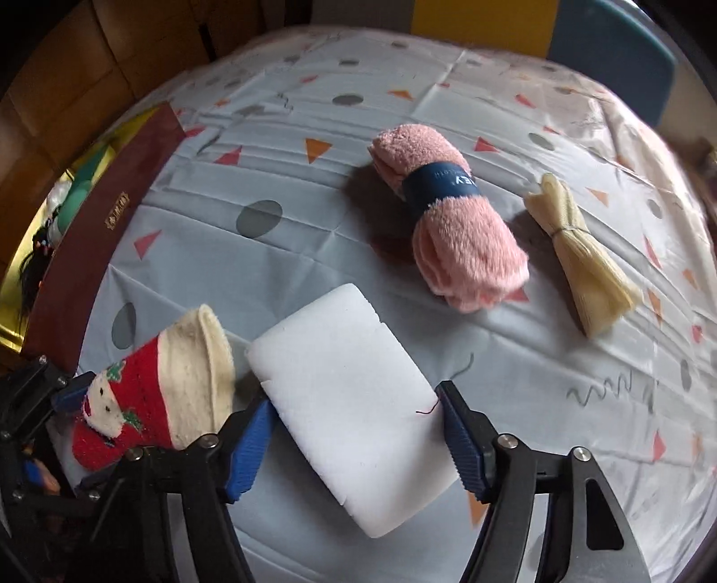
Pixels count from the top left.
**Question:** Give me the depth of point (217, 395). Use m.
**Answer:** 0.108 m

**Question:** How far from the camera would you say point (369, 513) is (m)?
**Answer:** 0.085 m

**Question:** How much further from the lens than point (529, 232) is point (361, 113) (m)?
**Answer:** 0.051 m

**Question:** Give the depth of point (513, 212) relative to the camera. Use m.
**Answer:** 0.156 m

**Question:** How far do you reckon point (164, 245) is from point (361, 113) (m)?
**Answer:** 0.197 m

**Question:** Give me the range from the camera to point (143, 168). Use m.
**Answer:** 0.168 m

**Question:** Tell me how far into the scene point (164, 245) sits, measured from the camera. Use m.
**Answer:** 0.153 m

